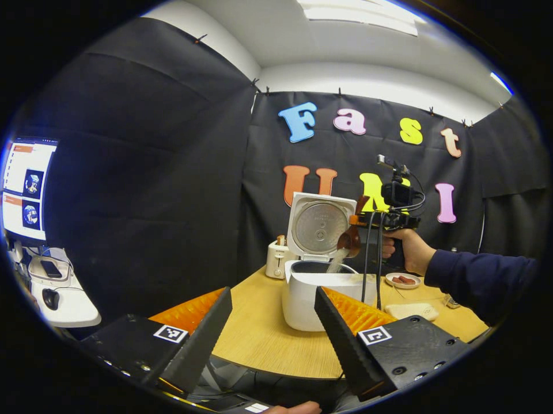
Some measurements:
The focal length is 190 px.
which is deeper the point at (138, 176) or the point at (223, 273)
The point at (223, 273), I'd say.
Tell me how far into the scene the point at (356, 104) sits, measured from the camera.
40.6 inches.
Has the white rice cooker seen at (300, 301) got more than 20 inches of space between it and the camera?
nope
